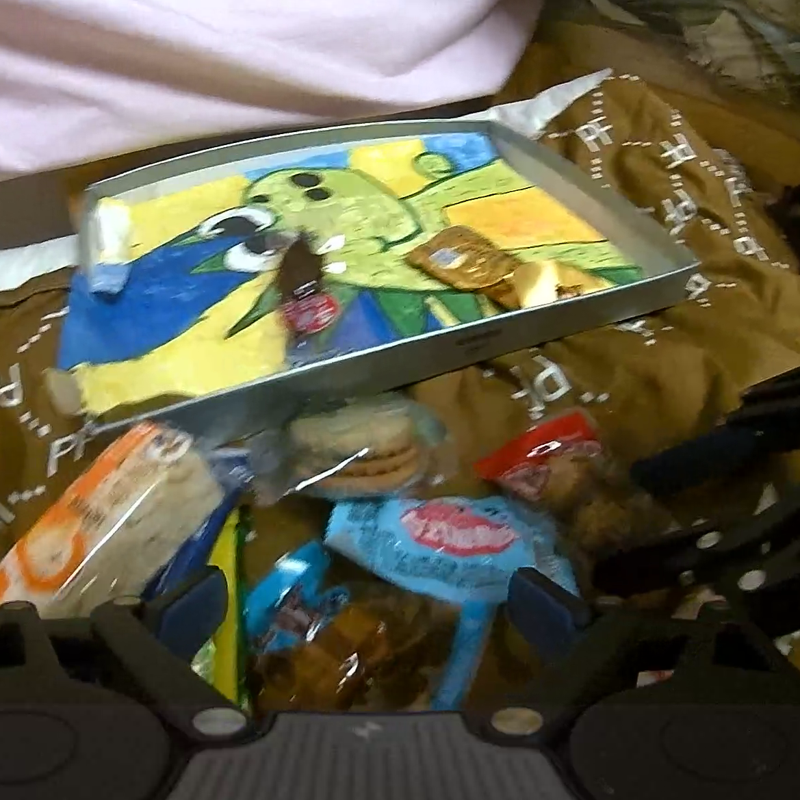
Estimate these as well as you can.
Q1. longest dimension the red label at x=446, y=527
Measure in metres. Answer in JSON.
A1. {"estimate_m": 0.041}

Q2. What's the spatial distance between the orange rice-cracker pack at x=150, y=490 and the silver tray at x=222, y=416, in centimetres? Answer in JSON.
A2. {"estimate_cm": 5.6}

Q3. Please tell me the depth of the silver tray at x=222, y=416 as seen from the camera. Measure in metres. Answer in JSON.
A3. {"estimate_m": 0.192}

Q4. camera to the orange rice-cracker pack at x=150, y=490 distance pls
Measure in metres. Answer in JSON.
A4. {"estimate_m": 0.143}

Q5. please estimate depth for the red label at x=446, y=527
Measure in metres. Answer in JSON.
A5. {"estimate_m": 0.183}

